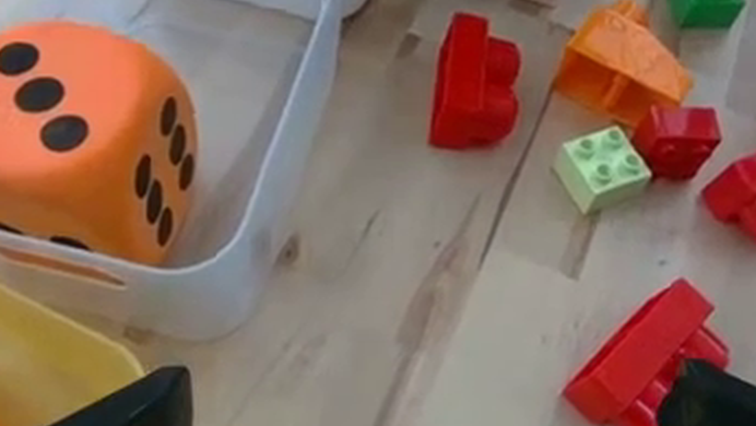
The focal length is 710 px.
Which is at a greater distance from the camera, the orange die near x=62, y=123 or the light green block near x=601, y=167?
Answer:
The light green block, by depth.
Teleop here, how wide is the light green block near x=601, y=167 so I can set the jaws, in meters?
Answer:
I'd estimate 0.036 meters.
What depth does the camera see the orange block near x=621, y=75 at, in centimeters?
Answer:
Its depth is about 35.0 centimeters.
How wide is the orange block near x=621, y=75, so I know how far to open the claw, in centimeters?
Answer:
My estimate is 6.2 centimeters.
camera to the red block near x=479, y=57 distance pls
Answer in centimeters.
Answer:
Approximately 34.9 centimeters.
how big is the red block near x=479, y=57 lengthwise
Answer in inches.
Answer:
About 2.6 inches.
